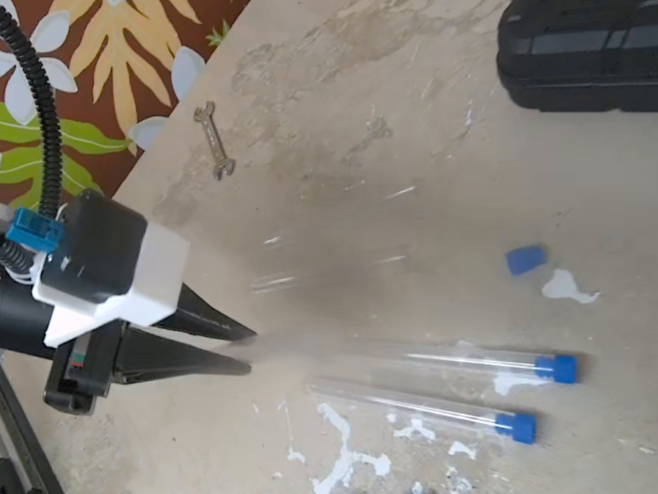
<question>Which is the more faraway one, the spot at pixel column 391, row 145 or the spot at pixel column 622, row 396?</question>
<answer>the spot at pixel column 391, row 145</answer>
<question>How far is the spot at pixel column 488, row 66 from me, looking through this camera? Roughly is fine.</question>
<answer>48 cm</answer>
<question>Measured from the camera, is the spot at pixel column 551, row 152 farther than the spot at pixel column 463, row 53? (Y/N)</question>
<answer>N</answer>
